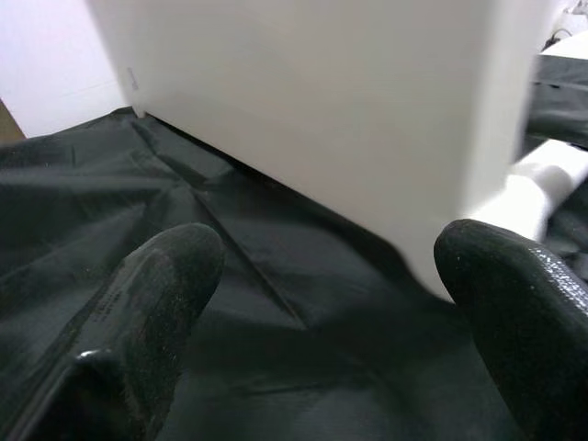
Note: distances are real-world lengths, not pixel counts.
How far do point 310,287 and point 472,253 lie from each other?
16.2 cm

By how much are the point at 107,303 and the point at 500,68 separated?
0.138 metres

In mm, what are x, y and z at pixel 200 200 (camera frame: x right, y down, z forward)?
(-84, -17, 322)

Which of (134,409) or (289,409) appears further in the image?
(289,409)

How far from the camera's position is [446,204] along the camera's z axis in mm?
164

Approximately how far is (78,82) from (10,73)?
0.068m

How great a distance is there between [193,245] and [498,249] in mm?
67

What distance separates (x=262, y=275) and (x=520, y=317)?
0.630ft

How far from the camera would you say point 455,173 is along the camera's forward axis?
0.511 feet

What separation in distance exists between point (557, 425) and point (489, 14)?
0.119 metres

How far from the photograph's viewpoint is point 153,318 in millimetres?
66

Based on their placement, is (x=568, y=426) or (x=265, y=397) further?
(x=265, y=397)

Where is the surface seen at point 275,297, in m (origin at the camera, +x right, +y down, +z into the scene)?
(-0.015, 0.049, 0.238)

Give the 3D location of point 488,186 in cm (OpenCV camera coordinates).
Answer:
(8.3, -1.4, 16.2)

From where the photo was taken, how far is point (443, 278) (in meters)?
0.098

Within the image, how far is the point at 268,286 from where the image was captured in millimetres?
243

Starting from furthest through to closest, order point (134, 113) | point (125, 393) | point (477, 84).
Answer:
point (134, 113) > point (477, 84) > point (125, 393)

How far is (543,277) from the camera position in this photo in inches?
2.59

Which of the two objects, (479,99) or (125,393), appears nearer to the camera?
(125,393)

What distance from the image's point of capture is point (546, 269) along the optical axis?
0.067 m

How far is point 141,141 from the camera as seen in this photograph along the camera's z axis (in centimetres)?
43.9

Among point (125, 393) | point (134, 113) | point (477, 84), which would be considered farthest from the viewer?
point (134, 113)

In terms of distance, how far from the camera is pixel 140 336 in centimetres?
6.2
